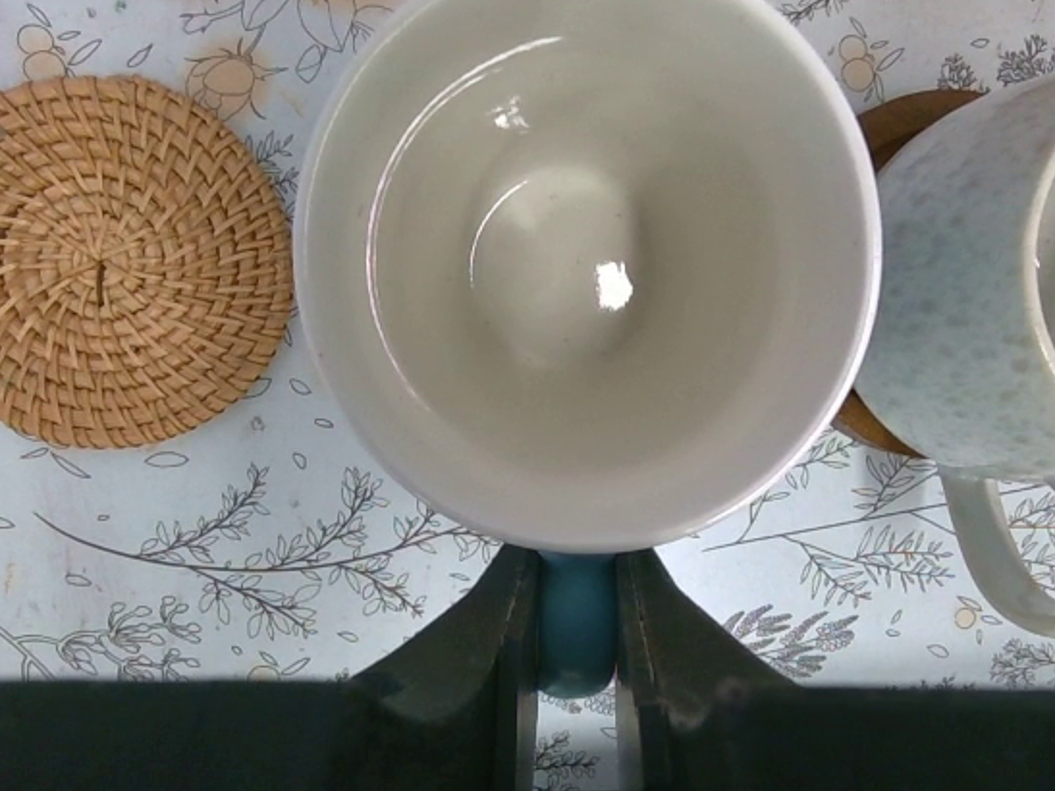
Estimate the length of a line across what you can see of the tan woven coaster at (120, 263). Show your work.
Actual size ~ 9.6 cm
Edge pixels: (134, 78), (134, 444)
Size in pixels = 444 - 78 = 366 px
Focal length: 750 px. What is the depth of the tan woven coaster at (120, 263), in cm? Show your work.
Distance from the camera = focal length * actual size / size in pixels = 750 * 9.6 / 366 = 19.7 cm
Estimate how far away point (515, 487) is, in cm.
11.7
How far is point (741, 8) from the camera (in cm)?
10.5
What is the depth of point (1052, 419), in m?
0.145
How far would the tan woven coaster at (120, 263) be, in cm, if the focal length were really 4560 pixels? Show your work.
Distance from the camera = focal length * actual size / size in pixels = 4560 * 9.6 / 366 = 119.6 cm
